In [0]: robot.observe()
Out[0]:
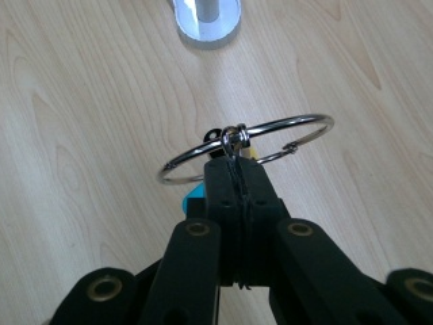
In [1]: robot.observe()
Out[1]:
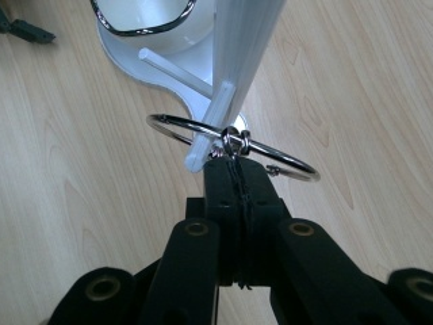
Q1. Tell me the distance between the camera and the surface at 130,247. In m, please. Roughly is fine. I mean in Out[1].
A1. 0.31

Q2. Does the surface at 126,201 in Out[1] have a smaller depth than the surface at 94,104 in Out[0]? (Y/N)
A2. N.

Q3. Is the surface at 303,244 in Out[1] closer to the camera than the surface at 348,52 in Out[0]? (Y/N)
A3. Y.

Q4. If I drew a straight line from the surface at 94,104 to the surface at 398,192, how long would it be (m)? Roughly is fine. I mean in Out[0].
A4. 0.27

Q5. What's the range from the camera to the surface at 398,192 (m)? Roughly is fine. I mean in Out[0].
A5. 0.25

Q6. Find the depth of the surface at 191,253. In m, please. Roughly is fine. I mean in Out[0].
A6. 0.06

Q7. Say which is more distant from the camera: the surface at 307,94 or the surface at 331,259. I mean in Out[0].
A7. surface at 307,94

